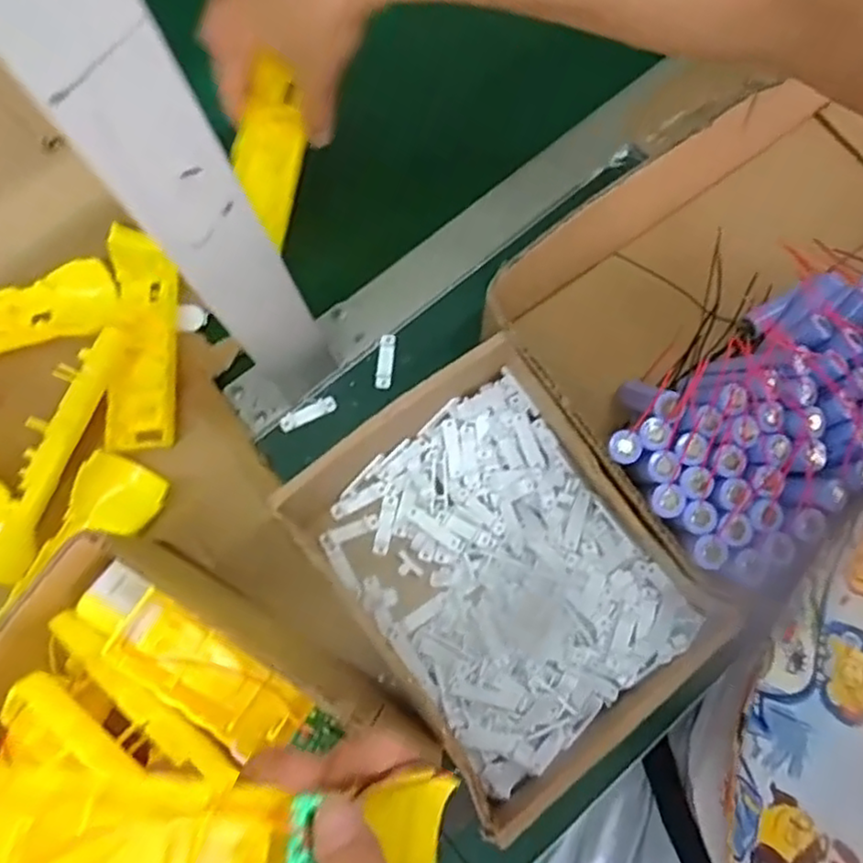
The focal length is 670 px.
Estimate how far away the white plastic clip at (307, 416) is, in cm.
44.4
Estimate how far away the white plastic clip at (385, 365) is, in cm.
45.7
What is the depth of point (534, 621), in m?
0.353
